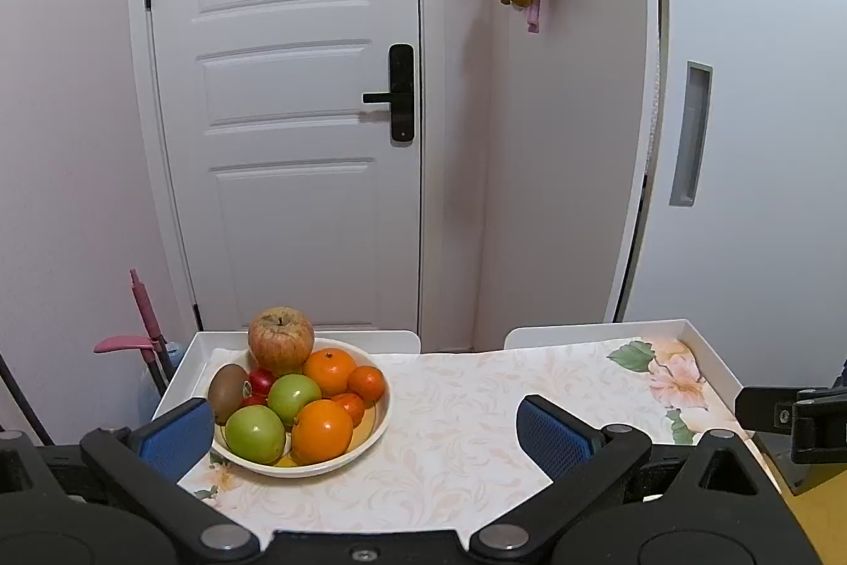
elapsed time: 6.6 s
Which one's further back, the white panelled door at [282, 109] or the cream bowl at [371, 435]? white panelled door
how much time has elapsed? 6.6 s
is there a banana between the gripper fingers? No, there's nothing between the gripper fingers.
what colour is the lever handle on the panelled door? black
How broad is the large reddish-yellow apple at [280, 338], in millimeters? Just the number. 69
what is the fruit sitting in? a cream bowl
